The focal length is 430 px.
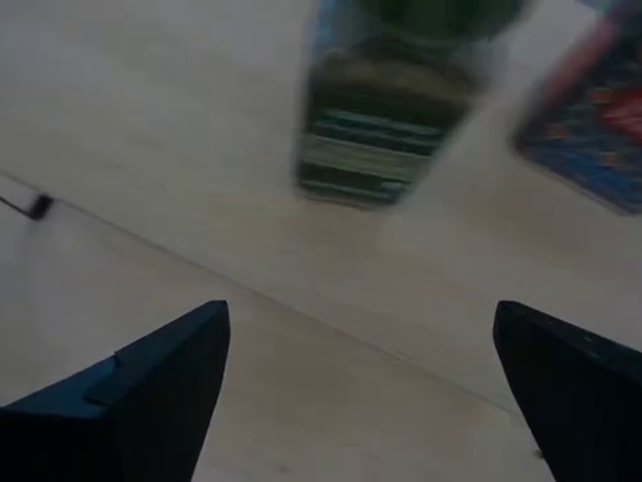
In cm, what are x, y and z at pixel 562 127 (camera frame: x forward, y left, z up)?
(16.1, -9.0, 4.2)

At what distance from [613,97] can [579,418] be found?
0.112 meters

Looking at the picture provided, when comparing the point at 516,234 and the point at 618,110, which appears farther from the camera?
the point at 516,234

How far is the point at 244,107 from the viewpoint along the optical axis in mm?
180

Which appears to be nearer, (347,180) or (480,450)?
(347,180)

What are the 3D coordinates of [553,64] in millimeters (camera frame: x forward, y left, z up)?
(202, -109, 82)

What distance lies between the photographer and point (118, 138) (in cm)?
16.9

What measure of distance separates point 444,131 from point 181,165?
0.105 metres

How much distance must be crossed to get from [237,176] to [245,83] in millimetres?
42

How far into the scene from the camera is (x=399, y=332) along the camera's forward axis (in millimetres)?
162

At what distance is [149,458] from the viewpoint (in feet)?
0.221

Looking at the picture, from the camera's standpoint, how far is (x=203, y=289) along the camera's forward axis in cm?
30.0

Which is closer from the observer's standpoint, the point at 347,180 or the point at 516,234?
the point at 347,180

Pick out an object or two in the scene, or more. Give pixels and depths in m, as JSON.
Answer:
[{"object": "green-topped bottle", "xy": [391, 121], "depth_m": 0.108}]

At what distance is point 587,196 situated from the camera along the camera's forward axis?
18.5 centimetres

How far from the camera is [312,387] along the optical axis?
0.291 metres

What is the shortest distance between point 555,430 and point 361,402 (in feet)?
0.731

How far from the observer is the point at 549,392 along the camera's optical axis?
0.084 m
